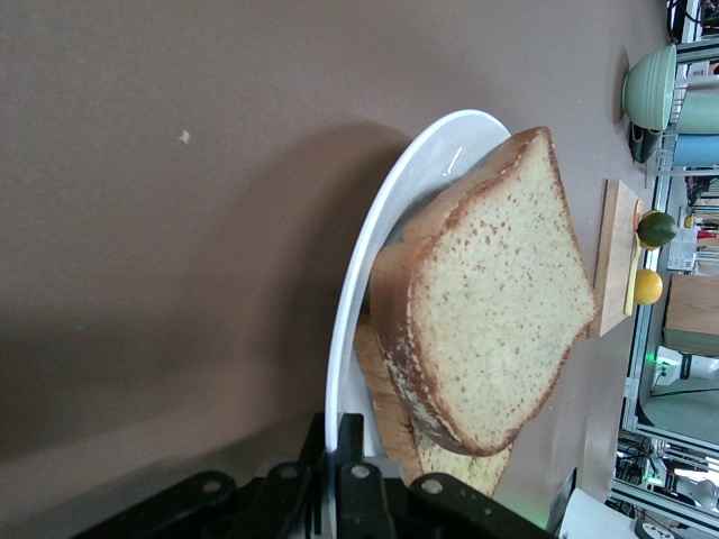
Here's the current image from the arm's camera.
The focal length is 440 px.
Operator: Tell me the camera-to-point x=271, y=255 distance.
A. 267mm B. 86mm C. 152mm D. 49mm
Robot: C. 152mm
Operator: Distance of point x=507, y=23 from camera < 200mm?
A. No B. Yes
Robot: A. No
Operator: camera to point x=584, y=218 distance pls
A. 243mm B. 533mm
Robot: B. 533mm
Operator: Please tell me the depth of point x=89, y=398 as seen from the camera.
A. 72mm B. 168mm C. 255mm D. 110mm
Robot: D. 110mm
